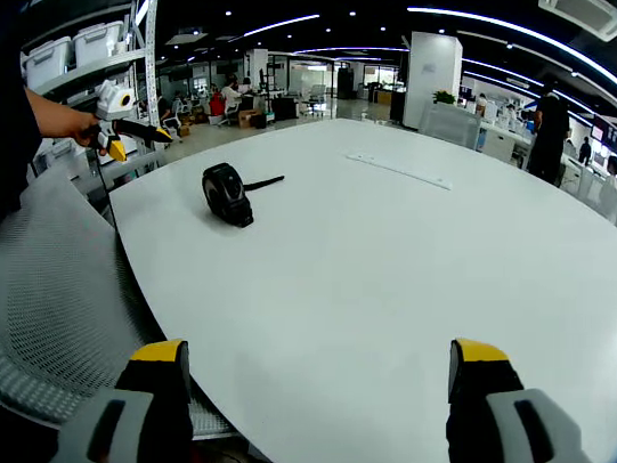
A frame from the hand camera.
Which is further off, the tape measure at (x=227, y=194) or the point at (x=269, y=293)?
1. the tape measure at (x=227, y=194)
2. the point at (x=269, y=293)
1
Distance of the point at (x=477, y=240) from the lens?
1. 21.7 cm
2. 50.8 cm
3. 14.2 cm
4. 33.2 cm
4
